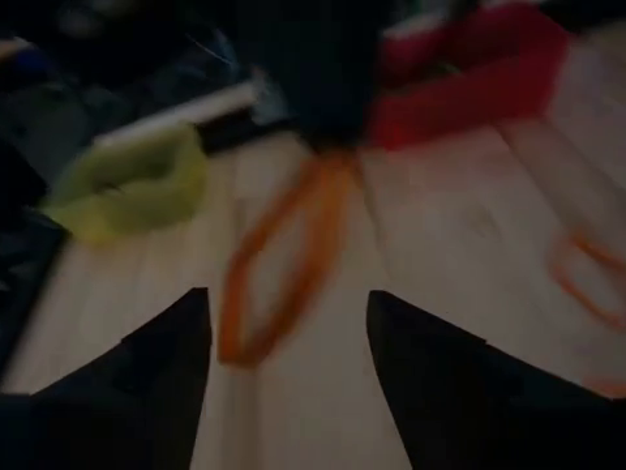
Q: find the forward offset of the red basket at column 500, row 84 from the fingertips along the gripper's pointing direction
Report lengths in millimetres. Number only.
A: 320
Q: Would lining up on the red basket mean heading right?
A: yes
